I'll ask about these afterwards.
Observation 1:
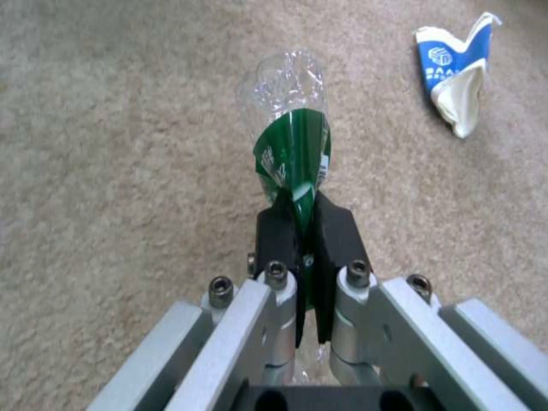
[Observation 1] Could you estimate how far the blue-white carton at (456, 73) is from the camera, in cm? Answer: 30.2 cm.
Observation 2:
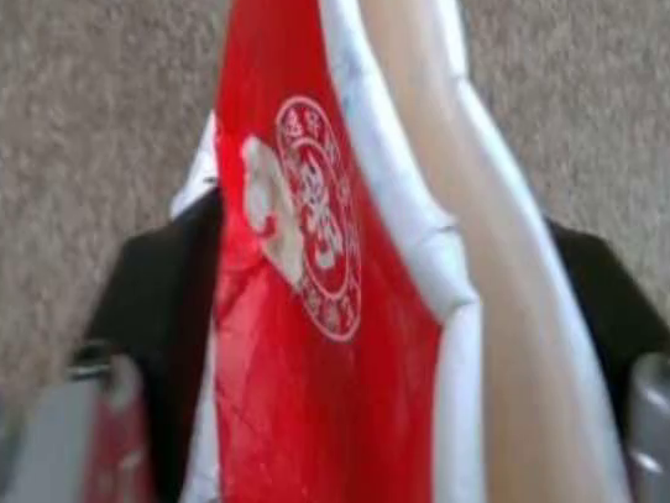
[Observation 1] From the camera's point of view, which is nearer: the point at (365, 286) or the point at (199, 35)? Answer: The point at (365, 286).
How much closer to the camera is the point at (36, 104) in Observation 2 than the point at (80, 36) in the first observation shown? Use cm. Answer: 3.3 cm.
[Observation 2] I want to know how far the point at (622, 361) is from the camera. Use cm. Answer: 8.9 cm.
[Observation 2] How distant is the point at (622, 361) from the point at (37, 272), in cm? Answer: 14.7 cm.
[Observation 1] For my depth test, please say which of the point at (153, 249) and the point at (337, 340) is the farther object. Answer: The point at (153, 249).
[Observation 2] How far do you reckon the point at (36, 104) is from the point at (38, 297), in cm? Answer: 5.0 cm.
